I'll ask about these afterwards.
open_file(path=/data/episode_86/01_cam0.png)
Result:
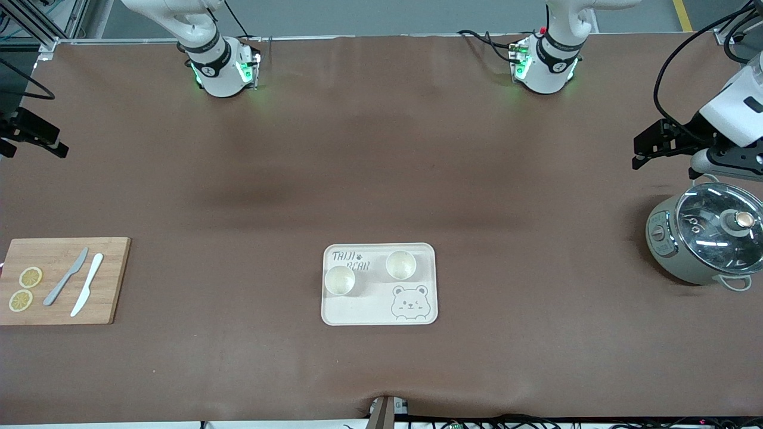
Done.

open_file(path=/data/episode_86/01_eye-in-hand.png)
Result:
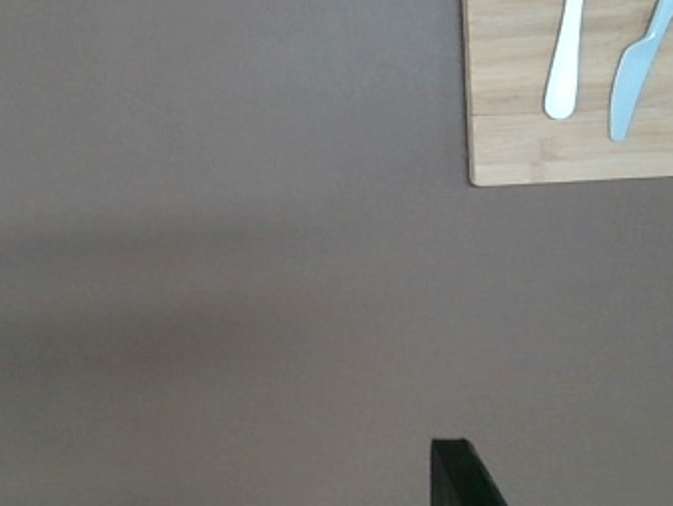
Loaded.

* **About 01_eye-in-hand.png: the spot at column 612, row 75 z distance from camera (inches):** 23.7
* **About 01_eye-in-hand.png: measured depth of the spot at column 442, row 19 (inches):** 23.6
